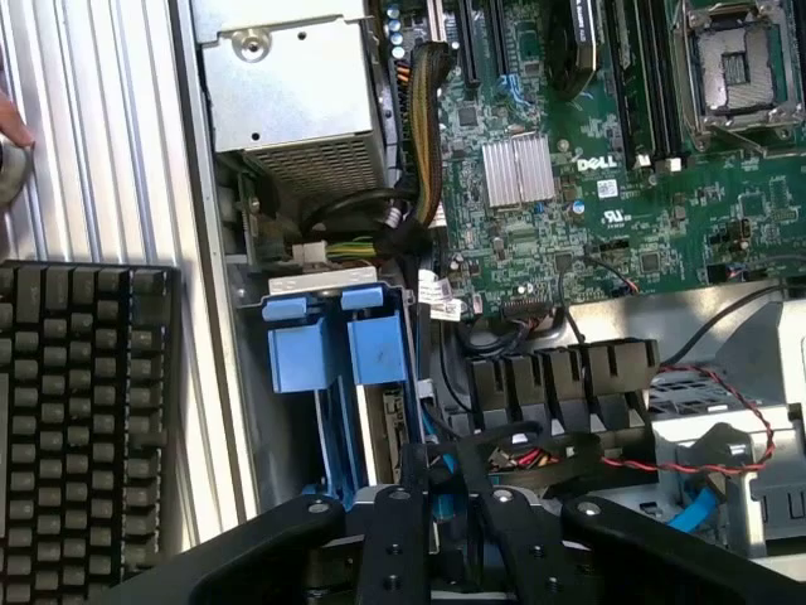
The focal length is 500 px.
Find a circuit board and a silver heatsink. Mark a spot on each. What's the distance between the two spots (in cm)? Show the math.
Circuit board: pixel (693, 227), depth ~ 33.7 cm
Silver heatsink: pixel (519, 175), depth ~ 33.0 cm
Offset in the image plane ~ 12.6 cm
Depth offset = 33.7 - 33.0 = 0.7 cm
Total distance = sqrt(offset in the image plane**2 + depth offset**2) = sqrt(12.6**2 + 0.7**2) = 12.6 cm
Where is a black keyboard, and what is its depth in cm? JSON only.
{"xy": [88, 330], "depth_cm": 33.2}
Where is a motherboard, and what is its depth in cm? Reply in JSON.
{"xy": [625, 132], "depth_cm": 33.2}
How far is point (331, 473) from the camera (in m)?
0.23
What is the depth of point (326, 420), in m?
0.23
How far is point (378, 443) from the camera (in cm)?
21.2
